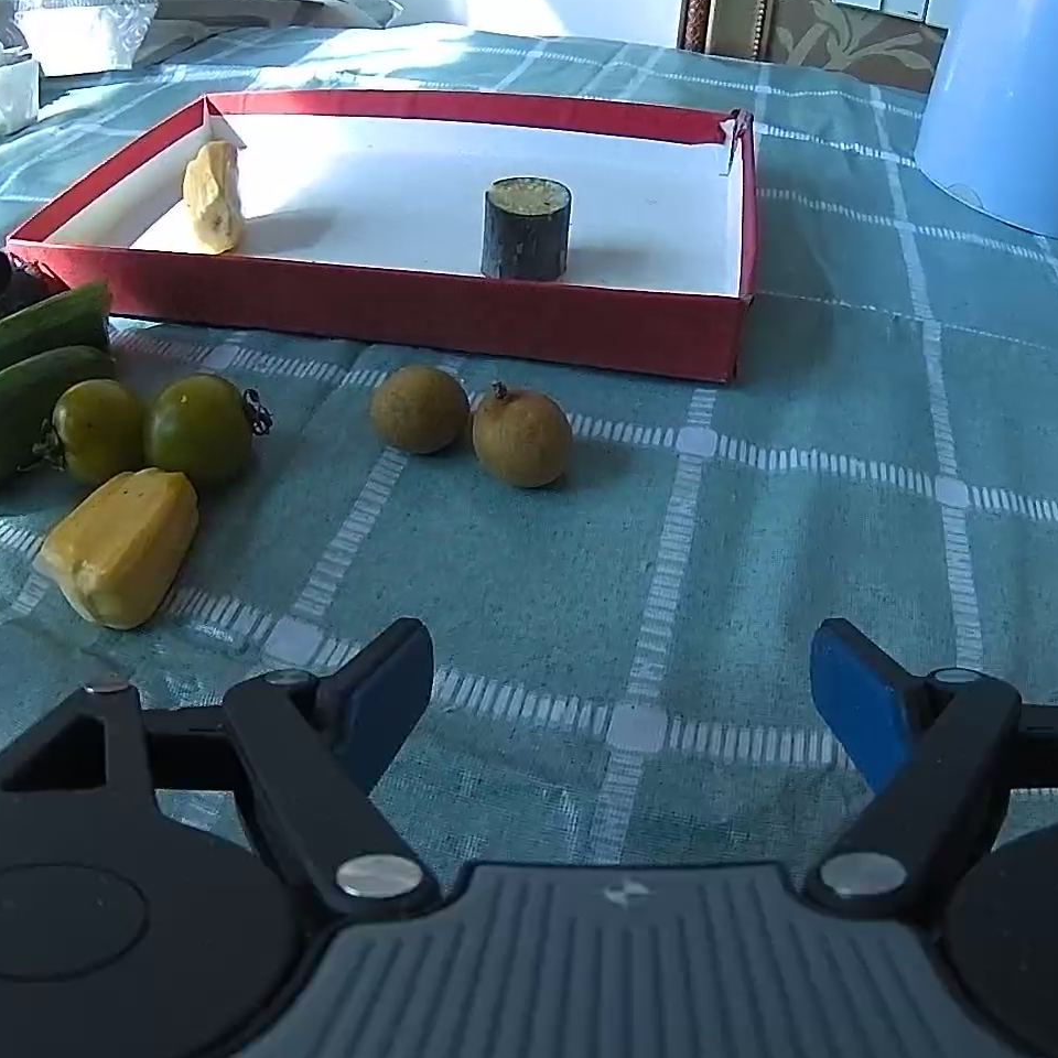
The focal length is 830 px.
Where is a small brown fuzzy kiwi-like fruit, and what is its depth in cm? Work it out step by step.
Position in the image: (522, 435)
Endpoints: (471, 425), (570, 450)
Size in pixels = sqrt((570 - 471)^2 + (450 - 425)^2) = 102 px
Actual size ≈ 3.0 cm
Distance from the camera = focal length * actual size / size in pixels = 830 * 3.0 / 102 = 24.4 cm
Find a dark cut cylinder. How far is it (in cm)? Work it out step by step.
Position in the image: (522, 207)
Endpoints: (484, 225), (567, 231)
Size in pixels = sqrt((567 - 484)^2 + (231 - 225)^2) = 83 px
Actual size ≈ 3.3 cm
Distance from the camera = focal length * actual size / size in pixels = 830 * 3.3 / 83 = 33.0 cm
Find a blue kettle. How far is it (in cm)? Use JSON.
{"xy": [1049, 97], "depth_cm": 39.8}
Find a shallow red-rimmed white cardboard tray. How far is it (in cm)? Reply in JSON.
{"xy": [357, 187], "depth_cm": 38.5}
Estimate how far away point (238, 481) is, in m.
0.237
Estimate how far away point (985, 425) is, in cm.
29.0
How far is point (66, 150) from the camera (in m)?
0.433
